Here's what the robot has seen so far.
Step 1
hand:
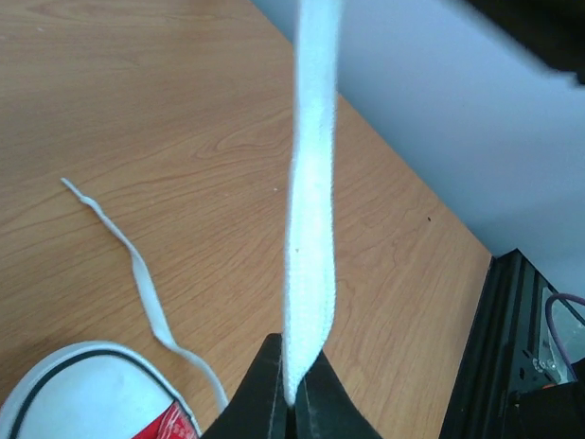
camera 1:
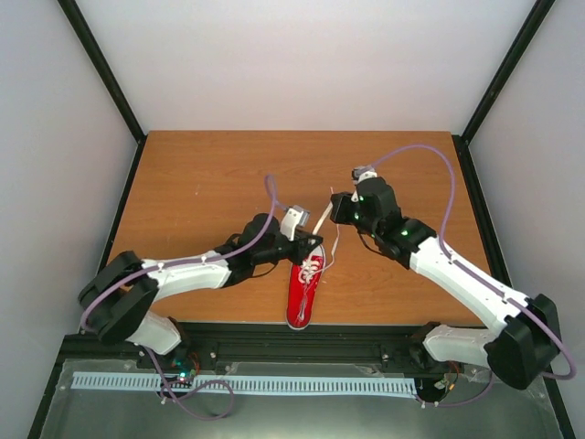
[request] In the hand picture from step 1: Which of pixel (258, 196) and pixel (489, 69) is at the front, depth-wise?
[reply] Pixel (258, 196) is closest.
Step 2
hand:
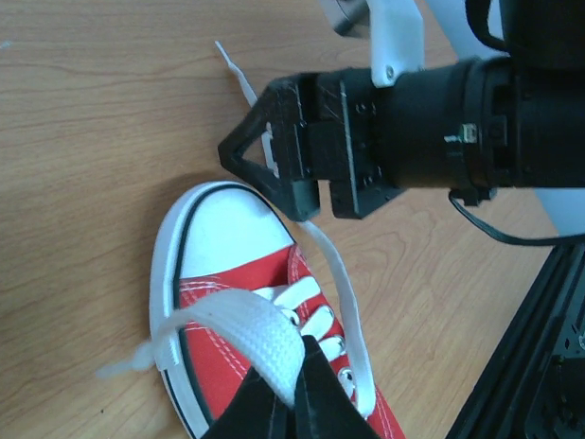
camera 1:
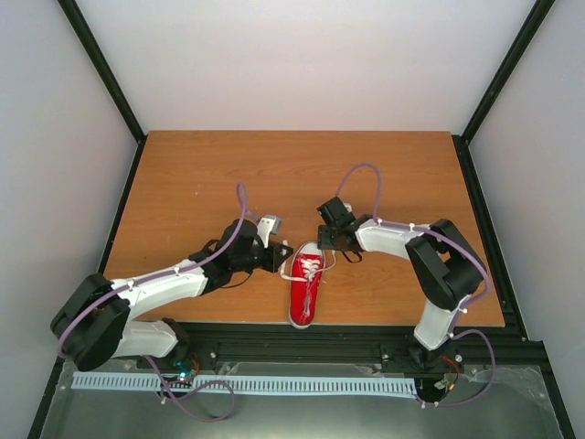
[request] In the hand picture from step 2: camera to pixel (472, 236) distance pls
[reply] 39.3 centimetres, roughly.
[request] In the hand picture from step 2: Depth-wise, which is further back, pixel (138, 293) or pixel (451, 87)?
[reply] Pixel (138, 293) lies farther out.
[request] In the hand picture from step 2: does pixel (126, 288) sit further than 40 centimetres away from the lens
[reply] no
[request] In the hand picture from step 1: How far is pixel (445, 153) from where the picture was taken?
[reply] I'd estimate 58.5 centimetres.
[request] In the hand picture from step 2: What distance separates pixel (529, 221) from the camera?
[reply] Looks like 49.7 centimetres.
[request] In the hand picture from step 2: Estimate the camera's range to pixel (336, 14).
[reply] Estimated at 17.3 centimetres.
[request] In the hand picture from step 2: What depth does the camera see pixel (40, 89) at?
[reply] Maybe 19.0 centimetres.
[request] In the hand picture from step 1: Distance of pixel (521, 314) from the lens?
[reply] Somewhere near 48.8 centimetres.
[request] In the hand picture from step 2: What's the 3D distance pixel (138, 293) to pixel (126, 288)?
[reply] It comes to 0.6 centimetres.
